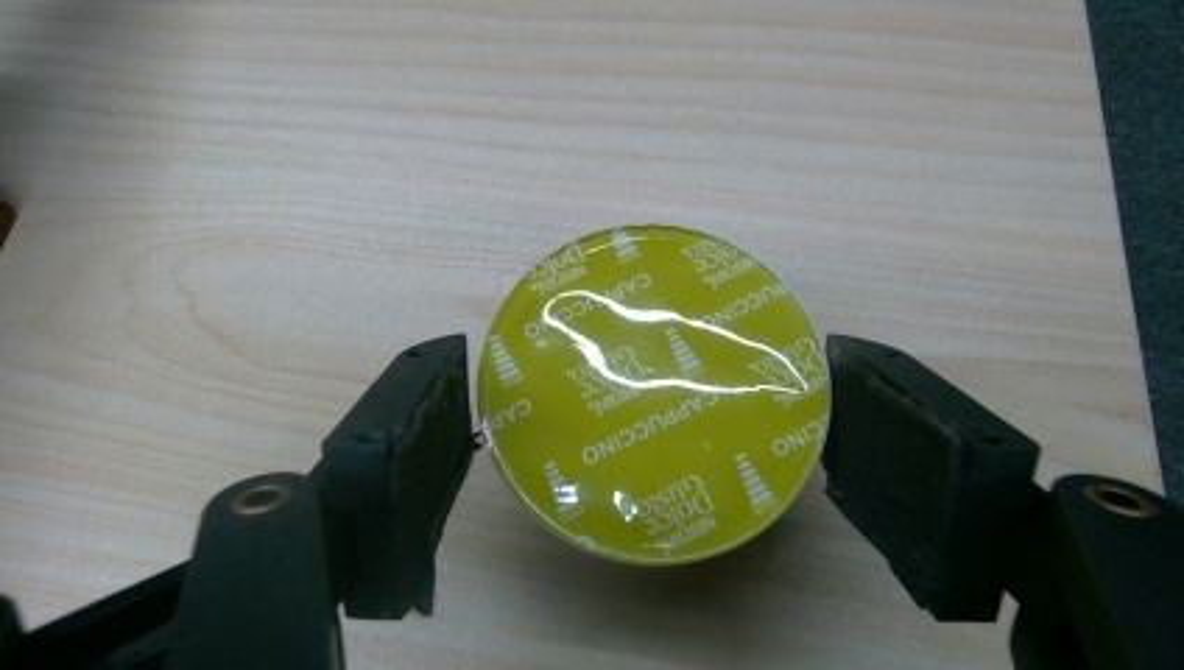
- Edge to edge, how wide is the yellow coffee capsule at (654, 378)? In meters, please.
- 0.05 m.
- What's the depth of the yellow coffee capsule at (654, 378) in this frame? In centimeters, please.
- 8 cm.
